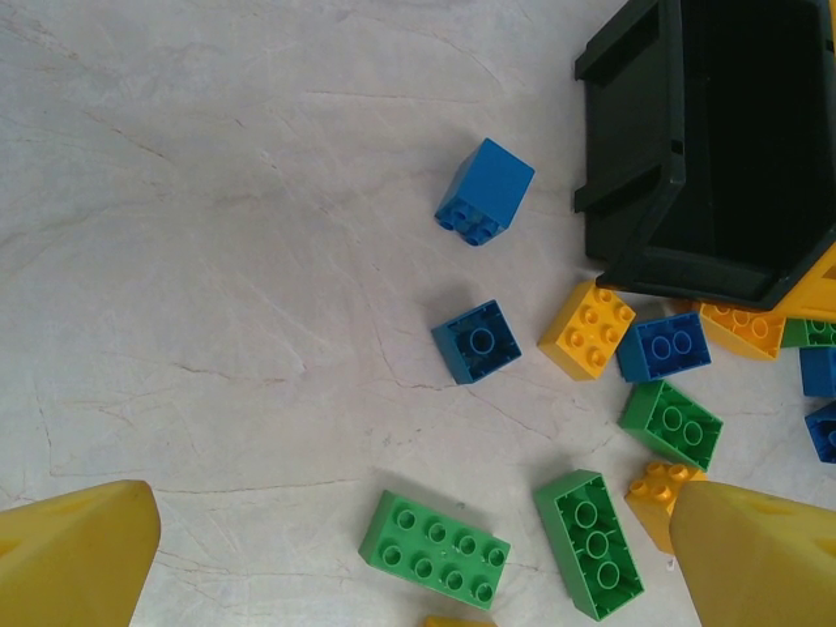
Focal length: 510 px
In reality, the small blue brick at (477, 345) is 36 millimeters wide.
A ruler laid along the green brick at (413, 542) would read about 66 millimeters.
The yellow brick at (591, 325) is approximately 36 millimeters in width.
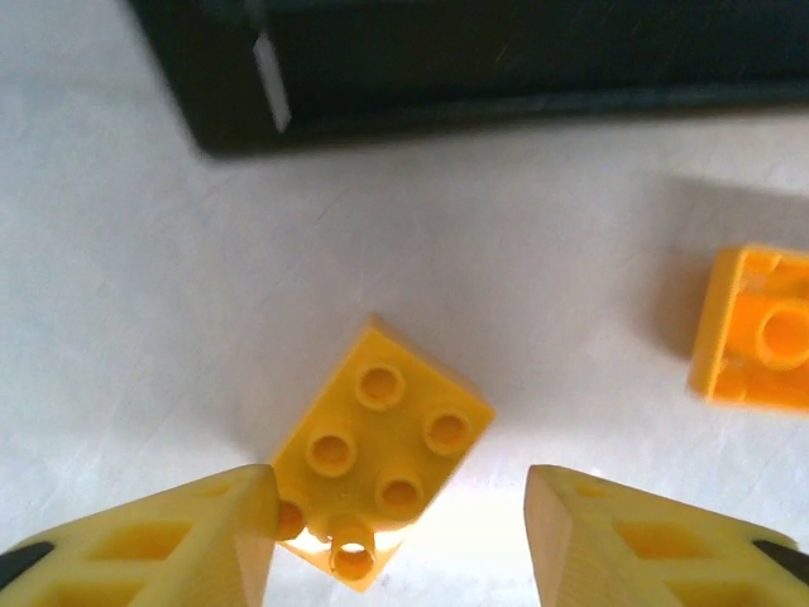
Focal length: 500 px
In reality, the yellow lego at (395, 423) is 30 millimeters wide.
A ruler laid along the yellow lego at (395, 423) would read about 48 millimeters.
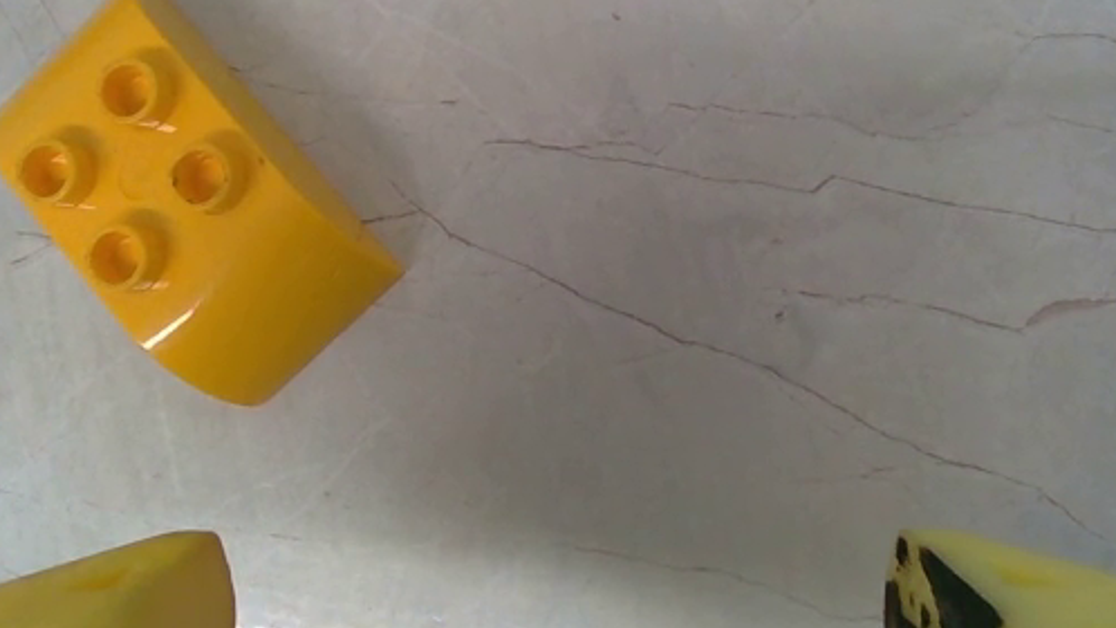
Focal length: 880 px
In reality, the yellow-orange lego at (218, 243) is 34 millimeters wide.
A ruler laid along the yellow-orange lego at (218, 243) would read about 58 millimeters.
